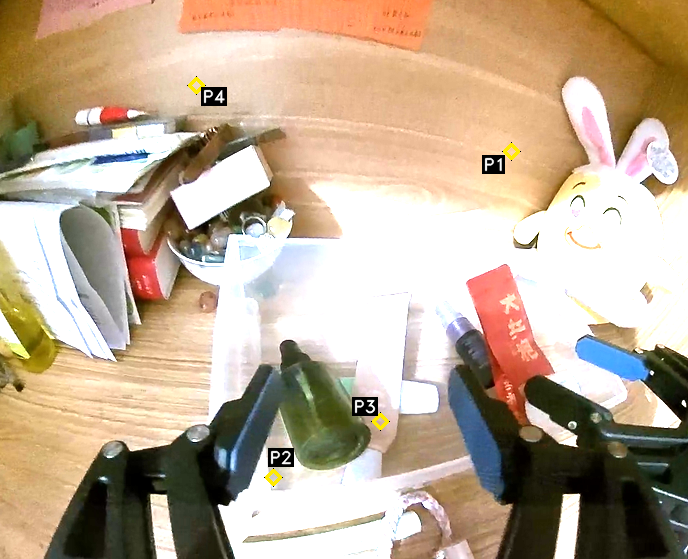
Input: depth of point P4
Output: roughly 0.217 m
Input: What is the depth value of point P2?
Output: roughly 0.162 m
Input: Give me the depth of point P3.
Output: roughly 0.179 m
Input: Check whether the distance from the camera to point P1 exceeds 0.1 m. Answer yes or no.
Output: yes
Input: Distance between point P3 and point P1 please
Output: roughly 0.304 m
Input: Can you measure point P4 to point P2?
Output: roughly 0.306 m
